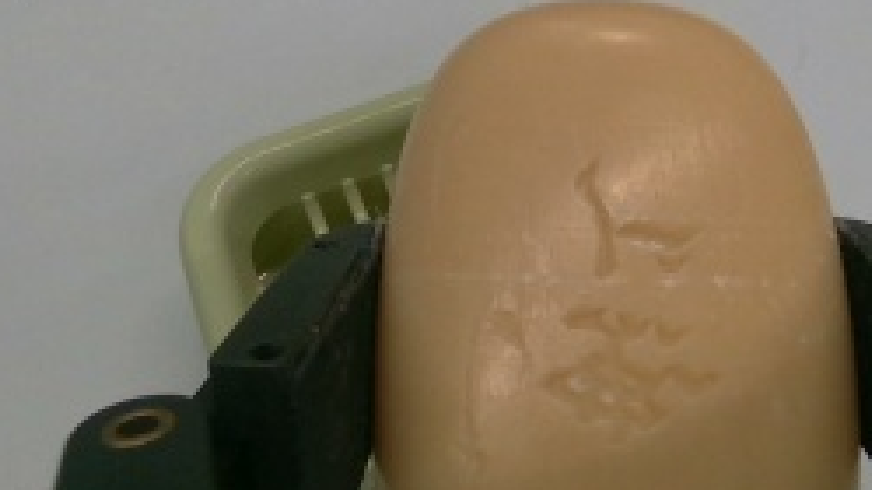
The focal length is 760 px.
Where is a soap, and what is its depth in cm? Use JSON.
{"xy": [618, 407], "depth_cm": 7.4}
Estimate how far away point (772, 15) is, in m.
0.213
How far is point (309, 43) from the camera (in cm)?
20.3
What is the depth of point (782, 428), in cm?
7.6
